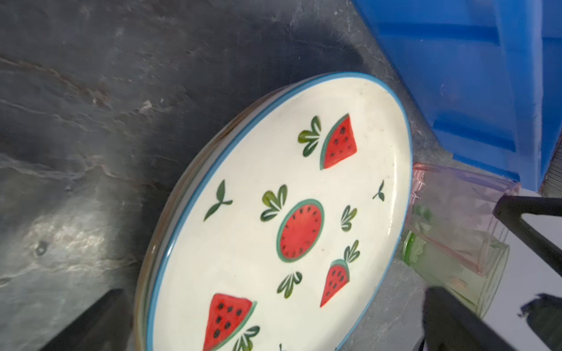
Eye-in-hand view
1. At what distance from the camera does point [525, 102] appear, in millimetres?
181 millimetres
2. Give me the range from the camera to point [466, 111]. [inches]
9.7 inches
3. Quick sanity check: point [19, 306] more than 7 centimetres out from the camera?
yes
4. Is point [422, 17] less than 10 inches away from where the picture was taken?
yes
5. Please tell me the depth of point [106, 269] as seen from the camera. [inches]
5.5 inches
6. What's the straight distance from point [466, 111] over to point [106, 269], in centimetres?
26.7 centimetres
